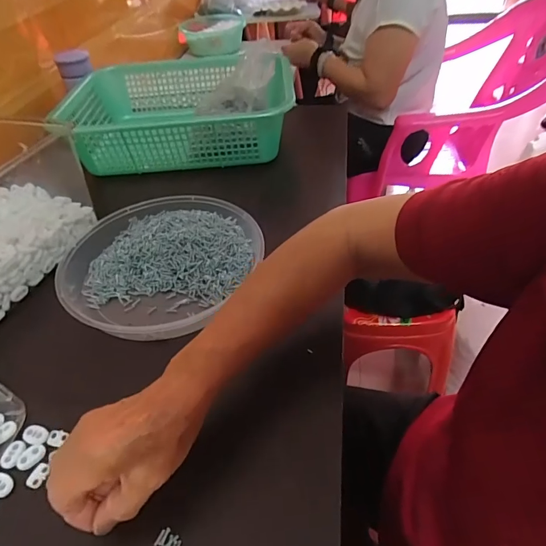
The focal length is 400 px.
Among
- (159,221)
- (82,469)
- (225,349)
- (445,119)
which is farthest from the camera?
(445,119)

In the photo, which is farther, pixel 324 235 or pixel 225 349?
pixel 324 235

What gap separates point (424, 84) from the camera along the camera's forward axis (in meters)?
1.166

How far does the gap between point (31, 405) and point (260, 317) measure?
29.5cm

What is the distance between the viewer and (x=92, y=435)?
264 mm

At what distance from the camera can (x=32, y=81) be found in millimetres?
791

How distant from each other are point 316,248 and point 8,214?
0.427 meters

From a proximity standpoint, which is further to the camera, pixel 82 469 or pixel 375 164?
pixel 375 164

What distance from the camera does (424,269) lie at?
316mm

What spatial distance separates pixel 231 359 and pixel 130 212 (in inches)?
12.77

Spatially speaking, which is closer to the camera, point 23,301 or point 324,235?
point 324,235

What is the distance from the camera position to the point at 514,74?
50.14 inches

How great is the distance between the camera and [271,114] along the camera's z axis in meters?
0.591

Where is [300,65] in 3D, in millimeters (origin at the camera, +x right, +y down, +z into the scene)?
(82, -633, 1225)

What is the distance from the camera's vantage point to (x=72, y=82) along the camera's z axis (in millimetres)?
809

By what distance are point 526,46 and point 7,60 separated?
4.679 feet

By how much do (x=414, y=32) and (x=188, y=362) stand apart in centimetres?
111.2

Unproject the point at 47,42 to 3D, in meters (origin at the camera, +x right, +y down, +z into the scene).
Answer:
(-0.680, -0.696, 1.214)

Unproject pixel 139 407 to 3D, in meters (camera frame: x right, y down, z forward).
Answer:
(-0.092, 0.093, 0.278)

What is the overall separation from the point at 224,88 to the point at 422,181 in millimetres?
848

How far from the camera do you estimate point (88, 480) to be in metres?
0.250

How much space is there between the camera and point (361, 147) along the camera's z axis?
3.994ft

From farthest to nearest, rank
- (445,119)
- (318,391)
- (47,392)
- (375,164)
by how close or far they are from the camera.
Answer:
1. (375,164)
2. (445,119)
3. (47,392)
4. (318,391)
